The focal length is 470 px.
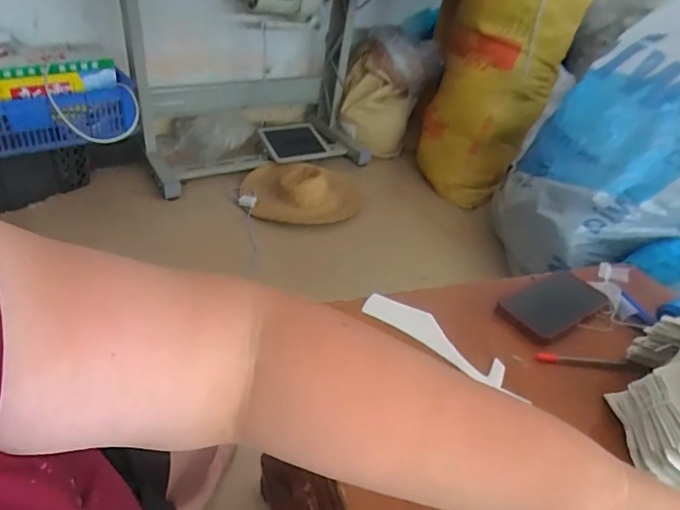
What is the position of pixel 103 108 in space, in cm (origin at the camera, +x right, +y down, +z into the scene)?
(-65.9, -40.8, 125.1)

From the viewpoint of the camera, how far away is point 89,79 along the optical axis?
121.4cm

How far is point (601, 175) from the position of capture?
4.014 feet

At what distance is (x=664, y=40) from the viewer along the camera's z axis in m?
1.181

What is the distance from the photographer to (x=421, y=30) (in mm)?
2288

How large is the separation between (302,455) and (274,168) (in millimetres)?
1466

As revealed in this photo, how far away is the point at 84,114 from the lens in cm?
123.7

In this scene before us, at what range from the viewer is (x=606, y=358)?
612 millimetres

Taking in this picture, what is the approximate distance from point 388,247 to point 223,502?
3.262 ft

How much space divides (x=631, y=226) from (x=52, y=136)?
1494mm

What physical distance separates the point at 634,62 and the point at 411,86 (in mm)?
782

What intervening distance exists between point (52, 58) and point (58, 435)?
53.03 inches

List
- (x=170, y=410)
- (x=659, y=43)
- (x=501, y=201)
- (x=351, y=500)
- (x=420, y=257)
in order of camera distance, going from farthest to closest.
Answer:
1. (x=420, y=257)
2. (x=501, y=201)
3. (x=659, y=43)
4. (x=351, y=500)
5. (x=170, y=410)

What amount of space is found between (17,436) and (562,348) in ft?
1.927

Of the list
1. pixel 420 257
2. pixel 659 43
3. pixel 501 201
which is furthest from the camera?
pixel 420 257

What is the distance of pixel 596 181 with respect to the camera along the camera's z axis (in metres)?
1.227

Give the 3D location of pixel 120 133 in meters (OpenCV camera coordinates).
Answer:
(-0.633, -0.351, 1.296)

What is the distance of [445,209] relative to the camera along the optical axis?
1736 millimetres

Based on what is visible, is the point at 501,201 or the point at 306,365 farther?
the point at 501,201

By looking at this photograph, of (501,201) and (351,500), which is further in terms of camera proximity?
(501,201)

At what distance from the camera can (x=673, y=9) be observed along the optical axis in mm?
1233

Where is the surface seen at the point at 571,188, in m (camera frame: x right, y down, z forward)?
(0.587, -0.171, 1.243)

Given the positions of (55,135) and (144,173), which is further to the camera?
(144,173)
